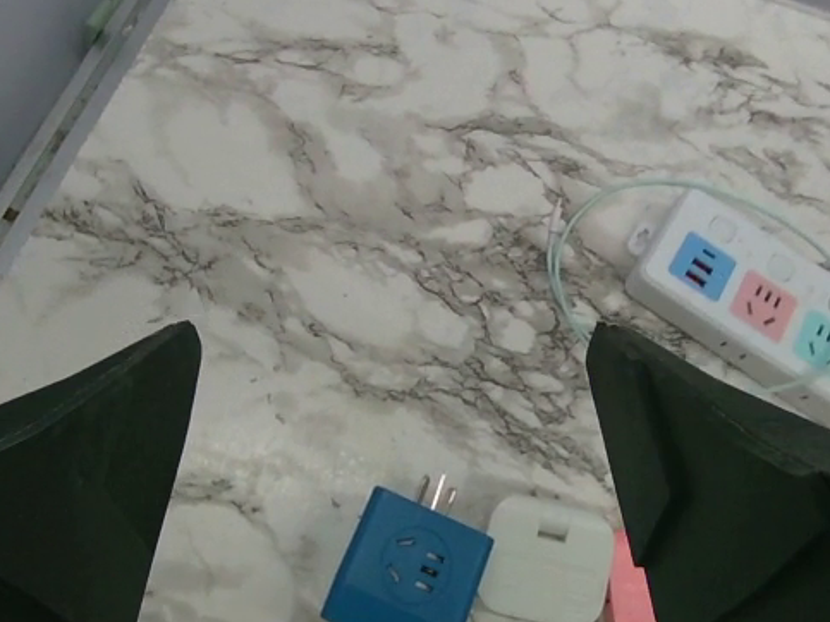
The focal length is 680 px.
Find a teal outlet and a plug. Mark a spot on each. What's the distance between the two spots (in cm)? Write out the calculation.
Teal outlet: at (823, 337), depth ≈ 39.4 cm
Plug: at (411, 569), depth ≈ 29.0 cm
Gap across the image ≈ 25.6 cm
Depth gap = 39.4 − 29.0 = 10.4 cm
Distance = √(gap across the image² + depth gap²) = √(25.6² + 10.4²) = 27.6 cm
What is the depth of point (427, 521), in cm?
29.9
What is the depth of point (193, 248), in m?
0.402
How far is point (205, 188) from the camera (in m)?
0.418
